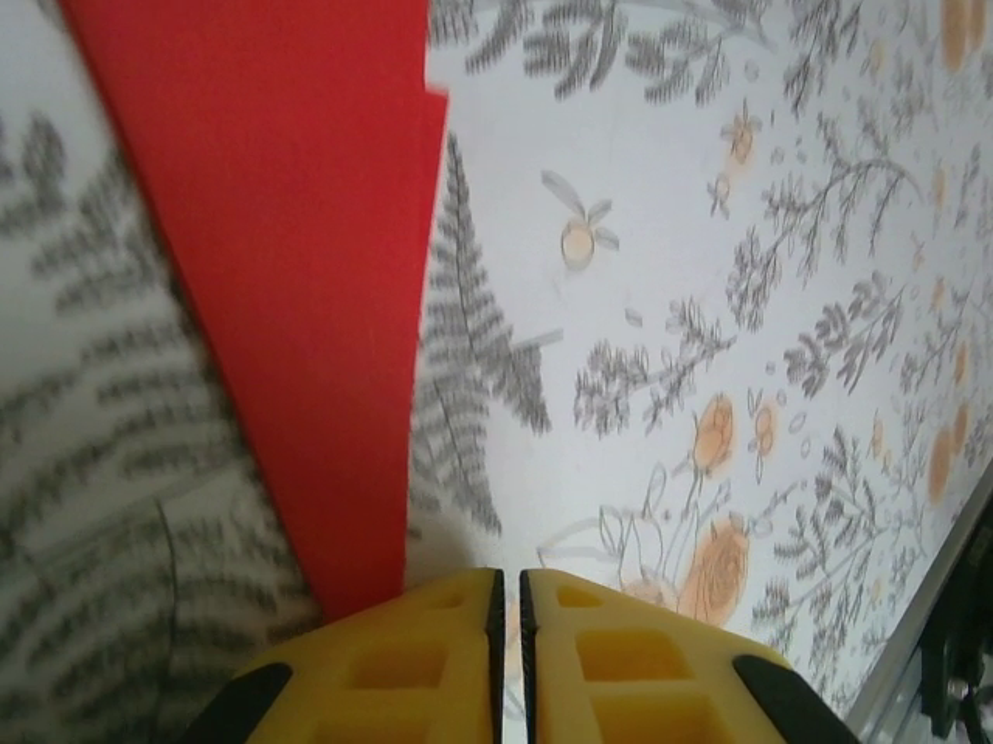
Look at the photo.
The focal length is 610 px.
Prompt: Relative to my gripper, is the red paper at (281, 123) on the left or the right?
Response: Left.

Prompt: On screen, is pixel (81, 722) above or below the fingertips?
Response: Below.

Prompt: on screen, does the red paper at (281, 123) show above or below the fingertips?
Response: Above.

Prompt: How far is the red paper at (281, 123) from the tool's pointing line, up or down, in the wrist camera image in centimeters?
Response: Up 6.8 cm.

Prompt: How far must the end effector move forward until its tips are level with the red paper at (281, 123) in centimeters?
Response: 0.6 cm.

